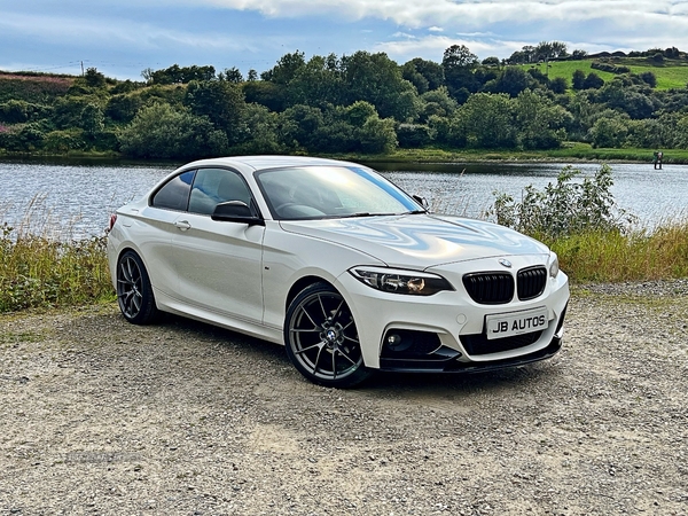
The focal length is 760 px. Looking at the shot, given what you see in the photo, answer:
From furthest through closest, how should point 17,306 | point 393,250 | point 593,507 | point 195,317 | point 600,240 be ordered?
1. point 600,240
2. point 17,306
3. point 195,317
4. point 393,250
5. point 593,507

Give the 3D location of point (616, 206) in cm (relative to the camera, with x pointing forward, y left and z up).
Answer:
(1455, -524, 98)

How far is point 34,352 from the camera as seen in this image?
6.53 metres

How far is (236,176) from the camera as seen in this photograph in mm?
6375

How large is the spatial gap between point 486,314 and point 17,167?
59453mm

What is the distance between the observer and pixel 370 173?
702 centimetres

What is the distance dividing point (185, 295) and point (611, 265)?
6.99m

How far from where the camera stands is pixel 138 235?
7.18 m

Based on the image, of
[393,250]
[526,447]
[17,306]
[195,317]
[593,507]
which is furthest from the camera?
[17,306]

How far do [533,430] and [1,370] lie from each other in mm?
4094

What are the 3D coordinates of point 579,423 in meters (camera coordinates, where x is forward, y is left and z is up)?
(4.70, -1.46, -1.03)

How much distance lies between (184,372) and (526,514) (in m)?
3.18

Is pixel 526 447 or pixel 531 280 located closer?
pixel 526 447

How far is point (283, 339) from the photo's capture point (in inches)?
223

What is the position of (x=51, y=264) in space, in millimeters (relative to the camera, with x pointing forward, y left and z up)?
(10086, 3903, -84)

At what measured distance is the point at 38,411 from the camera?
16.3ft

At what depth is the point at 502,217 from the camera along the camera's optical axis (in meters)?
13.5

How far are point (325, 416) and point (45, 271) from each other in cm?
635

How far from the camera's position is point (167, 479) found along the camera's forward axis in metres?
3.82

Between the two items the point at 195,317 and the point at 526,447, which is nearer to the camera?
the point at 526,447

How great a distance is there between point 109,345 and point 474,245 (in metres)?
3.41

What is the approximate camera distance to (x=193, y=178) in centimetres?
690

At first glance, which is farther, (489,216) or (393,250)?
(489,216)
